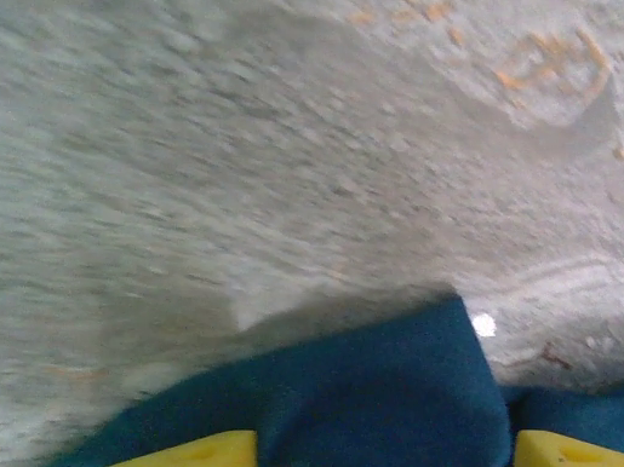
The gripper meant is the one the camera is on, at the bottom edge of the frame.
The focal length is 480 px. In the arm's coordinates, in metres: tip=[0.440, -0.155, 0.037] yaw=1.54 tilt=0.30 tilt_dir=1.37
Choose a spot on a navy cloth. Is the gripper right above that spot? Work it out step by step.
Navy cloth: at (387, 426)
Going straight down, the gripper lands at: (383, 449)
Error right in the image ≈ 0.002 m
Error up in the image ≈ 0.002 m
Image right, in the arm's axes = (cos(yaw), sin(yaw)) = (cos(1.54), sin(1.54)) = (0.031, 1.000)
Image up, in the arm's axes = (-sin(yaw), cos(yaw)) = (-1.000, 0.031)
Move = error right * image right + error up * image up = 0.002 * (0.031, 1.000) + 0.002 * (-1.000, 0.031) = (-0.002, 0.002) m
Goal = tip + move = (0.440, -0.155) + (-0.002, 0.002) = (0.438, -0.153) m
Length of the move = sqrt((-0.002)^2 + 0.002^2) = 0.003 m
Lined up (within 0.02 m)? 0.003 < 0.02, so yes
